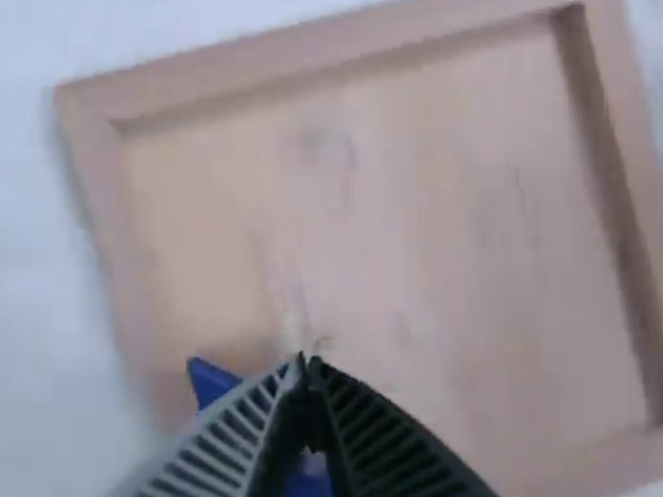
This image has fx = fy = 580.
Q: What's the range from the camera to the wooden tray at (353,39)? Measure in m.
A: 0.126 metres
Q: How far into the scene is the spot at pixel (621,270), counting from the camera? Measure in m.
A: 0.137 metres
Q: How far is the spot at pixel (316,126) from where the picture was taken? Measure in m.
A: 0.130 metres
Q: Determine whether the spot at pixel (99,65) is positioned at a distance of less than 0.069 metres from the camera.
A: No
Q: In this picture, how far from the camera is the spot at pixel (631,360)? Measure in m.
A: 0.136 metres
